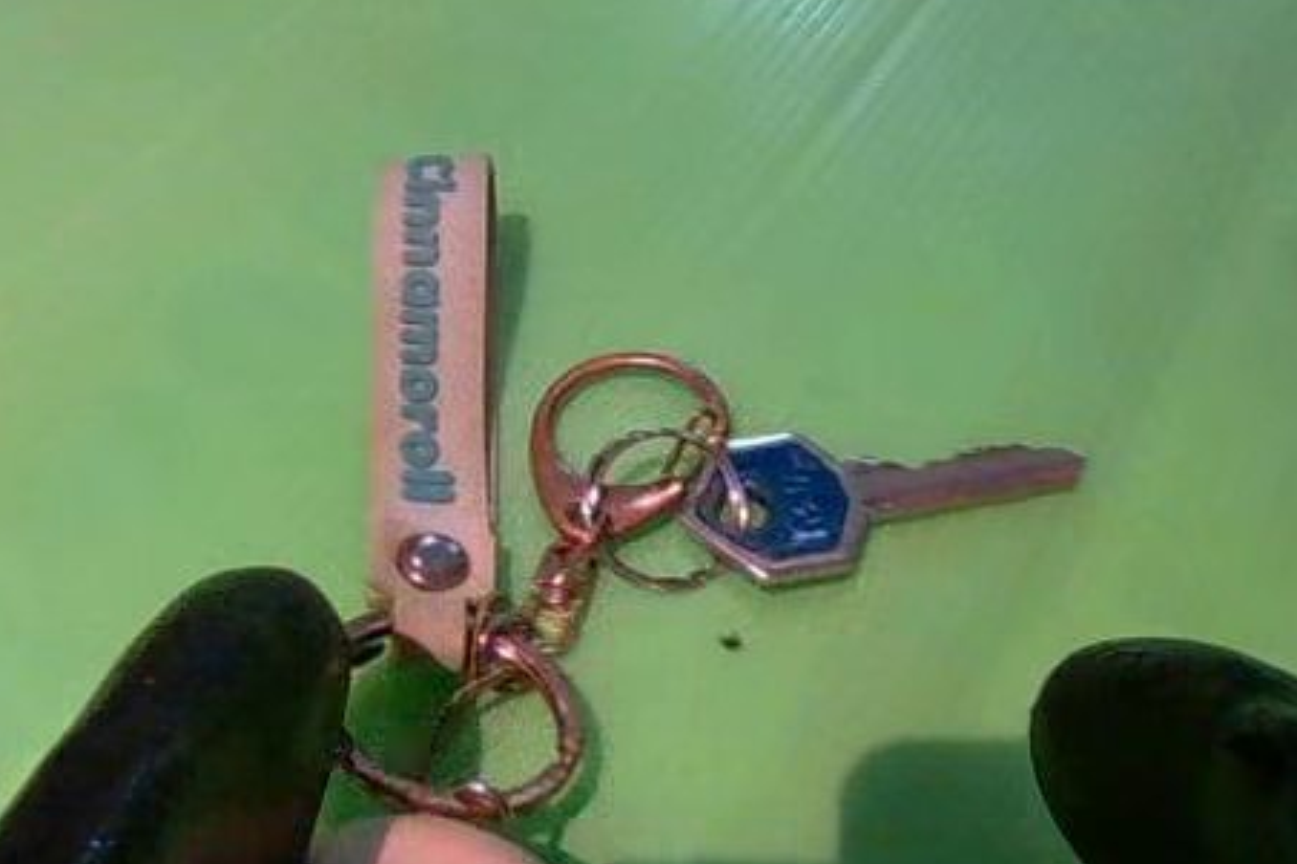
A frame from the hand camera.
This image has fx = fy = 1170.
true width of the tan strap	1.3 centimetres
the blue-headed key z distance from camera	12.8 centimetres
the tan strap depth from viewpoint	13.2 centimetres
